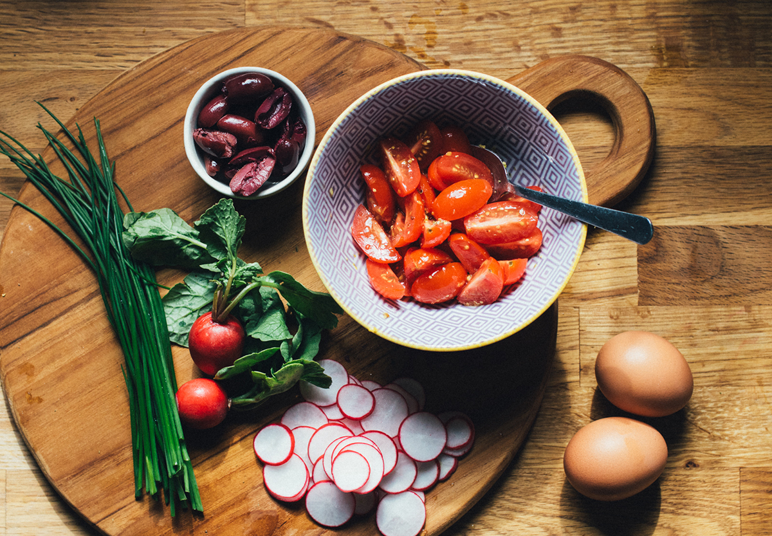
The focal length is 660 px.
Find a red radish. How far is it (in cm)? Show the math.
Position in the image: (215, 343)
Endpoints: (197, 366), (235, 316)
Apparent size = sqrt((235 - 197)^2 + (366 - 316)^2) = 63 px
True size: about 3.5 cm
Distance from the camera = focal length * true size / apparent size = 660 * 3.5 / 63 = 36.7 cm
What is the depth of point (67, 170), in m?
0.396
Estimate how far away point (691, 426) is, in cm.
41.4
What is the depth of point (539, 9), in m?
0.424
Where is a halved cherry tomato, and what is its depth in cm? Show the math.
Position in the image: (501, 222)
Endpoints: (464, 227), (538, 217)
Apparent size = sqrt((538 - 464)^2 + (227 - 217)^2) = 75 px
True size: about 4.0 cm
Distance from the camera = focal length * true size / apparent size = 660 * 4.0 / 75 = 35.2 cm
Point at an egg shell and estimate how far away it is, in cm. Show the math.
Position in the image: (614, 458)
Endpoints: (563, 469), (667, 446)
Apparent size = sqrt((667 - 563)^2 + (469 - 446)^2) = 107 px
True size: about 6.1 cm
Distance from the camera = focal length * true size / apparent size = 660 * 6.1 / 107 = 37.6 cm
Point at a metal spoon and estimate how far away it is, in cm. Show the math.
Position in the image: (568, 205)
Endpoints: (472, 153), (652, 236)
Apparent size = sqrt((652 - 472)^2 + (236 - 153)^2) = 198 px
True size: about 10.4 cm
Distance from the camera = focal length * true size / apparent size = 660 * 10.4 / 198 = 34.7 cm
